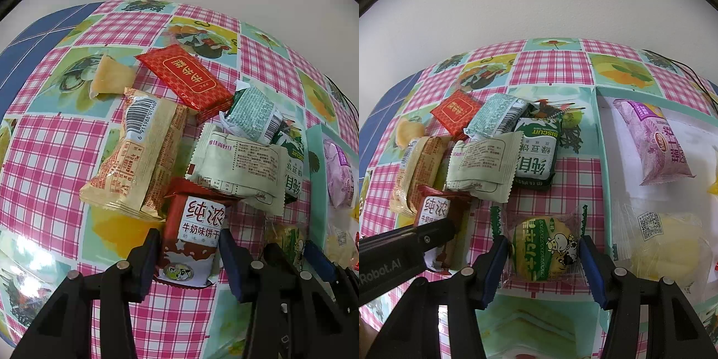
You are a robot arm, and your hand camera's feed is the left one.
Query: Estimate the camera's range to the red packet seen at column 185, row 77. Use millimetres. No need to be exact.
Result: about 154 millimeters
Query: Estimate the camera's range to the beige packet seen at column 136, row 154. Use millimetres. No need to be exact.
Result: about 105 millimeters
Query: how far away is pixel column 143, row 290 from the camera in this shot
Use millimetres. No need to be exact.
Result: about 66 millimeters
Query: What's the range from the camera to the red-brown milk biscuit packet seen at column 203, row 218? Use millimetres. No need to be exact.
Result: about 111 millimeters
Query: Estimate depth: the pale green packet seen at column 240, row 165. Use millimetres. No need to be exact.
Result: about 129 millimeters
